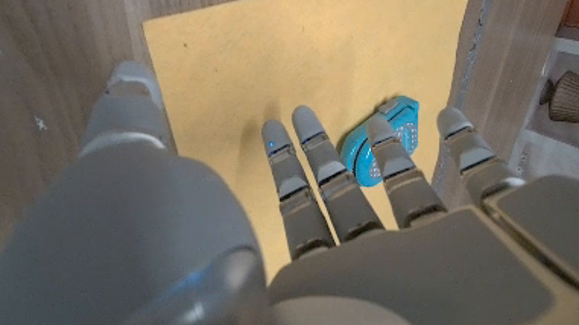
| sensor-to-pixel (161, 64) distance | 174 mm |
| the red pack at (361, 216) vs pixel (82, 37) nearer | not in this picture |
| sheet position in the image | (274, 46) |
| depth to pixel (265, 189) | 260 mm |
